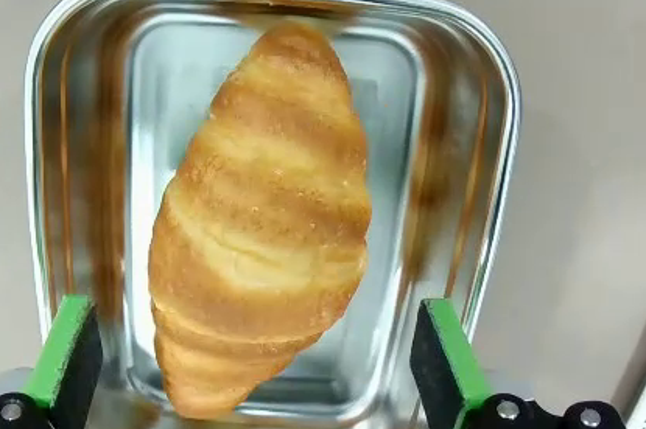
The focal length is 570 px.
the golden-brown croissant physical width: 6.6 cm
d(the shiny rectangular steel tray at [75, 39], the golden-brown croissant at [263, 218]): 7.2 cm
